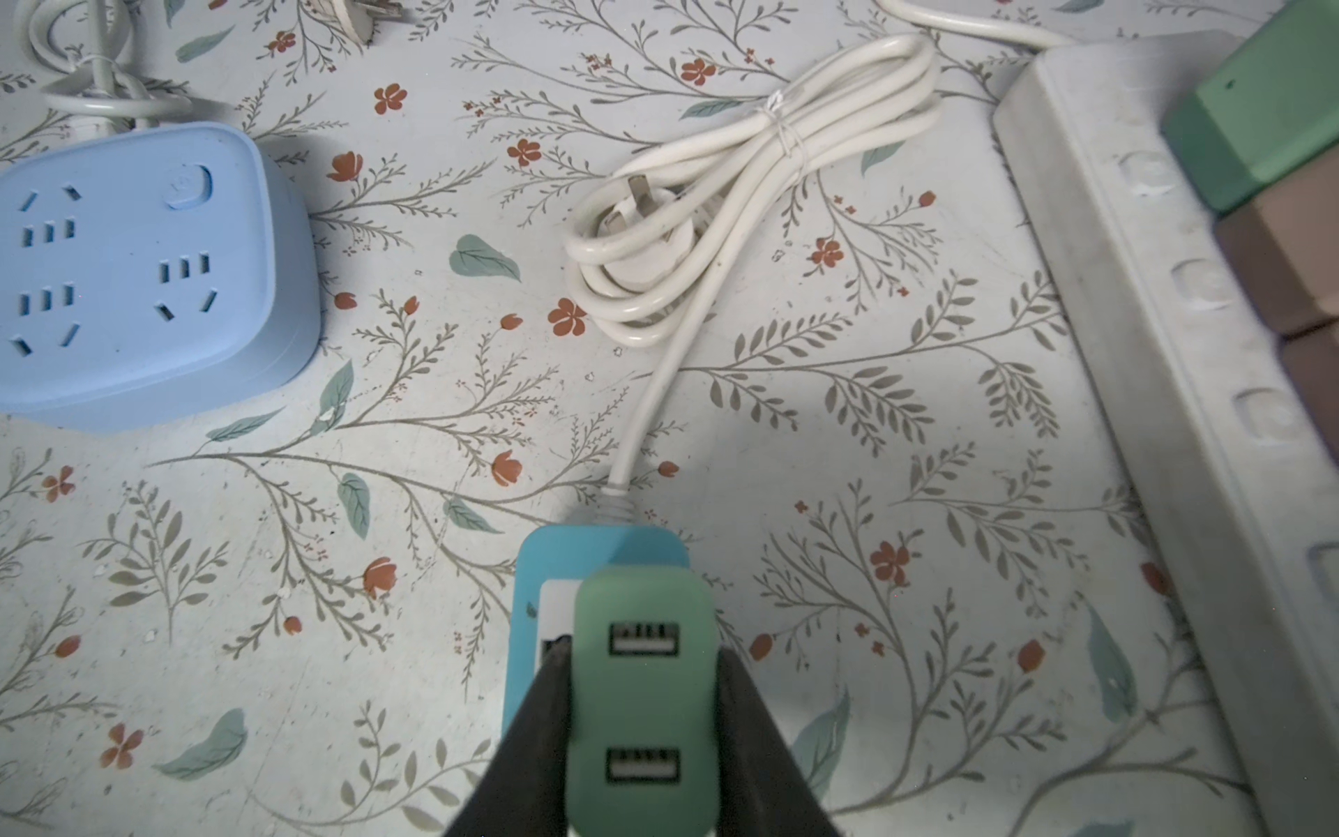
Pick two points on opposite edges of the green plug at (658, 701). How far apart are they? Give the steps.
True size ≈ 2.5 cm
Opposite edges: (572, 701), (715, 701)
Apparent size = 715 - 572 = 143 px
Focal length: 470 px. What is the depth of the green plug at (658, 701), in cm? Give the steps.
Distance = focal length × true size / apparent size = 470 × 2.5 / 143 = 8.2 cm
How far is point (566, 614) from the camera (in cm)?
12.7
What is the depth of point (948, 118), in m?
0.211
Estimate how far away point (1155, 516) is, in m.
0.154
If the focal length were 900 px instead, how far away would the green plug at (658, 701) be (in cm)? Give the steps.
Distance = focal length × true size / apparent size = 900 × 2.5 / 143 = 15.7 cm
